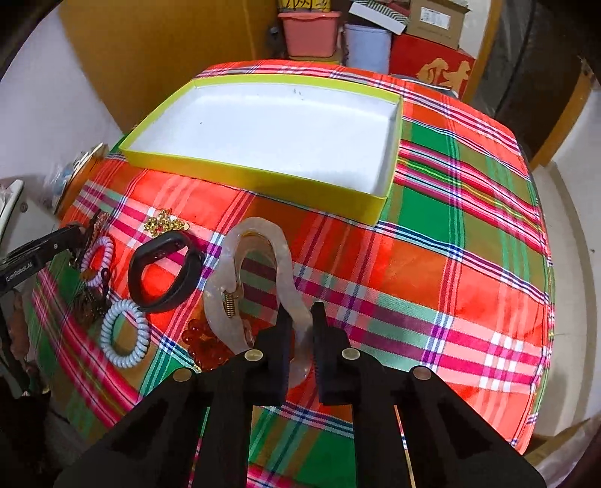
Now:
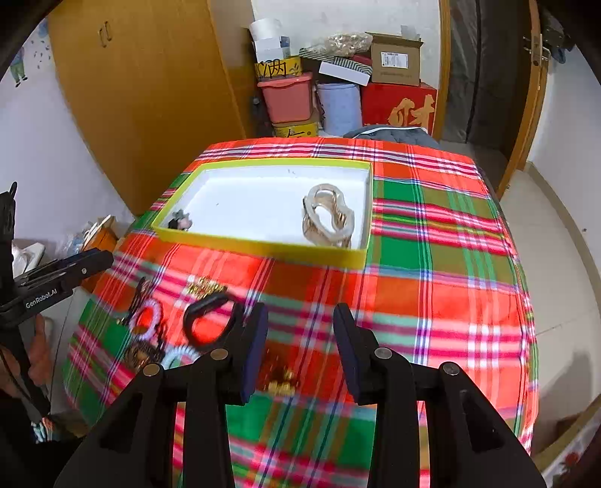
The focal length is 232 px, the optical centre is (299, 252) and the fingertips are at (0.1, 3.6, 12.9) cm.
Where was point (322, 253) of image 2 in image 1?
[321, 192]
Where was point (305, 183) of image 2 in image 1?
[313, 107]
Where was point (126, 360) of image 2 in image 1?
[75, 310]
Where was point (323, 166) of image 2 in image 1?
[339, 89]
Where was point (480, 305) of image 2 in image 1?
[509, 309]
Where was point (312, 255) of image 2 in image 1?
[307, 193]
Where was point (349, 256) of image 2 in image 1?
[359, 203]
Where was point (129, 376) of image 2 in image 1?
[75, 330]
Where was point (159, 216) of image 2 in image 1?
[130, 136]
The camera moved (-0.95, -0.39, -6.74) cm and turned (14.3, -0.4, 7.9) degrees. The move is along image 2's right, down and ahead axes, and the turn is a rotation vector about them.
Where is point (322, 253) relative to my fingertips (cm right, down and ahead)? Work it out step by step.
Same point in image 1: (321, 192)
Lens distortion: small
Corrected for the turn = (321, 192) rotated by (-14.3, 0.4, -7.9) degrees = (318, 249)
Shift in x = 318 - 322 = -4 px, too small to triangulate
Depth by eye ≈ 21.9 cm
Right of the camera = (x - centre x) × depth / focal length = (322 - 299) × 21.9 / 232 = 2.2 cm
Down from the camera = (y - centre y) × depth / focal length = (253 - 252) × 21.9 / 232 = 0.1 cm
Offset = (right, down, depth) - fingertips = (2.2, 0.1, 21.9) - (0.1, 3.6, 12.9) = (2.1, -3.5, 9.0) cm
Between the fingers? no
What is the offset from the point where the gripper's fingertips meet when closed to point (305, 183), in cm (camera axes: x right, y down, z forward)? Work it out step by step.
Same point in image 1: (313, 107)
Lens distortion: too large to triangulate
Depth by eye ≈ 32.4 cm
Right of the camera ≈ 0.9 cm
Down from the camera ≈ -10.0 cm
Offset = (right, down, depth) - fingertips = (0.9, -10.0, 32.4) - (0.1, 3.6, 12.9) = (0.8, -13.6, 19.5) cm
Between the fingers? no
